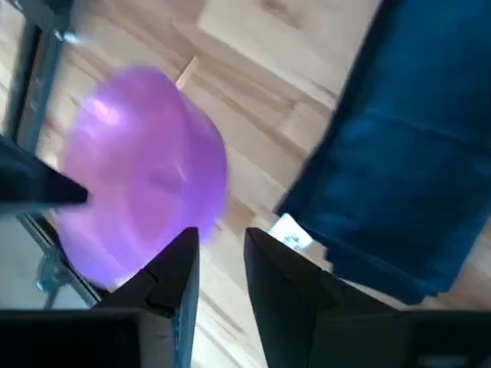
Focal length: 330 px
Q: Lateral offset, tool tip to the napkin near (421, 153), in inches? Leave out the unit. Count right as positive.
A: +7
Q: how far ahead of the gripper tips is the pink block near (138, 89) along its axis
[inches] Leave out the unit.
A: Not in the image.
